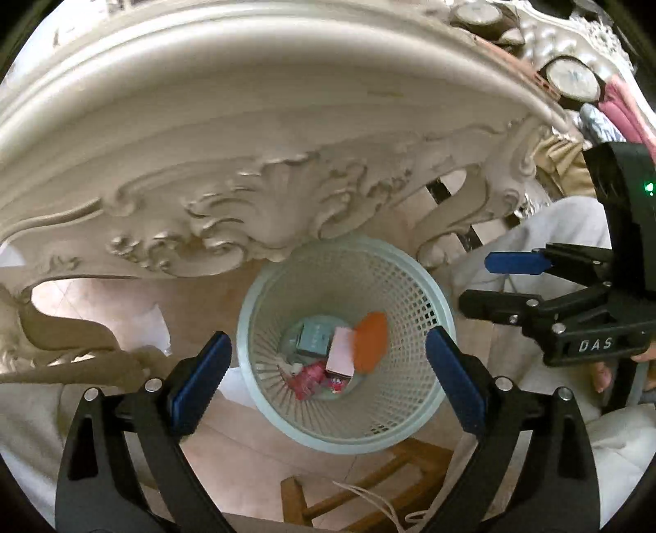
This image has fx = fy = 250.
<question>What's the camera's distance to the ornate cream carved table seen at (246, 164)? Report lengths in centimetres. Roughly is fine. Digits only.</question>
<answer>11</answer>
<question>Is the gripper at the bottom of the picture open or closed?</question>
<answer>The gripper is open, with its two jaws apart.</answer>
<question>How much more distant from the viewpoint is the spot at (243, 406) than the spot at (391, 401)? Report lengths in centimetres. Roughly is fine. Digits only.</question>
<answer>12</answer>
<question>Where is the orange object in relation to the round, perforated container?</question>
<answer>Inside the container</answer>
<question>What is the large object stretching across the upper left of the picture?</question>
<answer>It is a piece of cream-coloured furniture with ornate carving.</answer>
